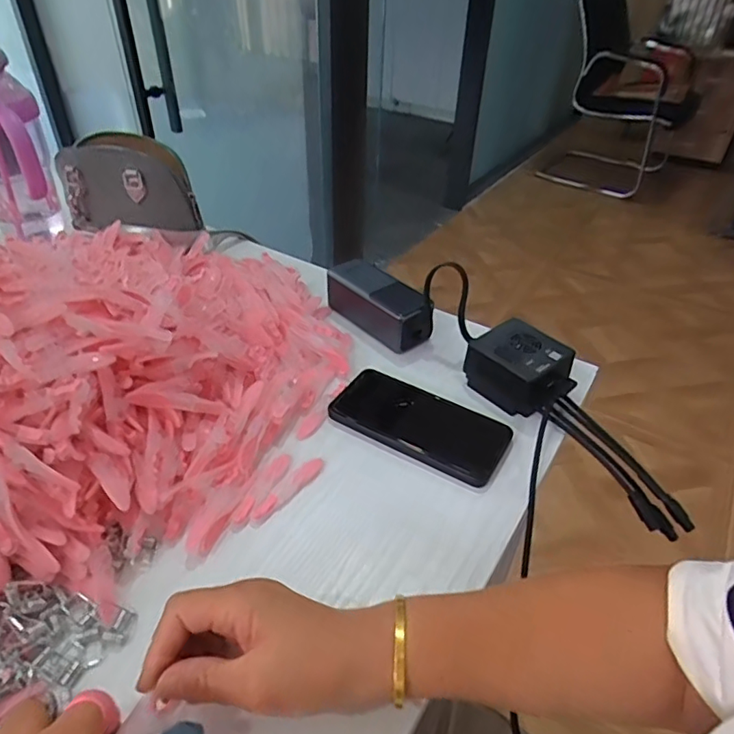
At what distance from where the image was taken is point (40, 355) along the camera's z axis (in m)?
0.41

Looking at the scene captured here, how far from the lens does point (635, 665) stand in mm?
305

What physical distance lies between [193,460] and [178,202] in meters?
0.41

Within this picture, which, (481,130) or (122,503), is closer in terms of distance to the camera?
(122,503)

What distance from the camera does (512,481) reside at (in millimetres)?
445

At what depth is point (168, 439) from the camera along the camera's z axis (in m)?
0.43

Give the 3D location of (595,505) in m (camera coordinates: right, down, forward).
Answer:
(0.534, 0.325, 1.261)

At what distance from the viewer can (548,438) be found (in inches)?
19.57

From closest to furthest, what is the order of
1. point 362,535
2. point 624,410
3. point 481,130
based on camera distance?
point 362,535 → point 624,410 → point 481,130

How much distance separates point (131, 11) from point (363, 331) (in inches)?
67.44

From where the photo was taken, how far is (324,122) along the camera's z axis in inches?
61.23

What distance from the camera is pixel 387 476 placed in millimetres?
462

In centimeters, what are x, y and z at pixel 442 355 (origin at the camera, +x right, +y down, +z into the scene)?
(8.3, -1.2, 59.2)

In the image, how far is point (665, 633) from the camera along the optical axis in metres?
0.31

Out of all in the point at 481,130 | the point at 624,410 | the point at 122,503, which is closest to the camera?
the point at 122,503

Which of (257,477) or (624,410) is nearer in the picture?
(257,477)

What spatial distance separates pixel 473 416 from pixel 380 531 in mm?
146

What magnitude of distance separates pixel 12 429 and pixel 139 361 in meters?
0.10

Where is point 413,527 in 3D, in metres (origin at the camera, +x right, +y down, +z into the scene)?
(0.036, 0.126, 0.423)

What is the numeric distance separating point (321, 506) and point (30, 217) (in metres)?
0.67

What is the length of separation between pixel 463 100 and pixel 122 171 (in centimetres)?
202.9

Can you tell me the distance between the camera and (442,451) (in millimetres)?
460

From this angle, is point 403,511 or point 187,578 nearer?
point 187,578
